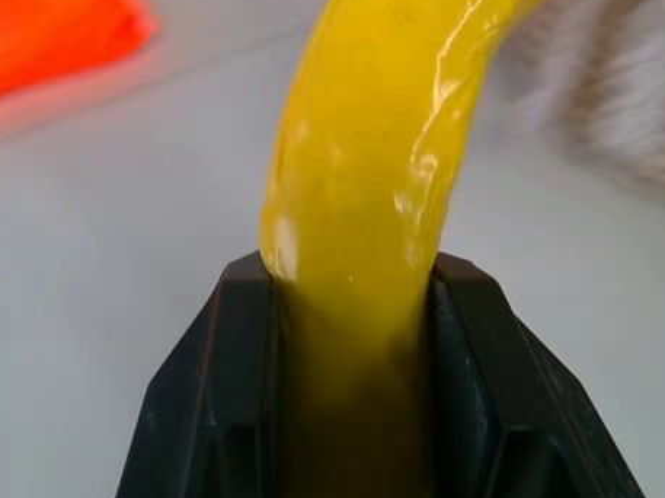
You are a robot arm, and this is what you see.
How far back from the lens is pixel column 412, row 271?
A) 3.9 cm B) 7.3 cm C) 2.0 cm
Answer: B
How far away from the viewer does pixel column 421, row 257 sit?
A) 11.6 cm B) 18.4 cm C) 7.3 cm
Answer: C
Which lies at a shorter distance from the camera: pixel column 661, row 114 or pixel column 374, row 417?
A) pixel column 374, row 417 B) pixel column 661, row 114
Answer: A
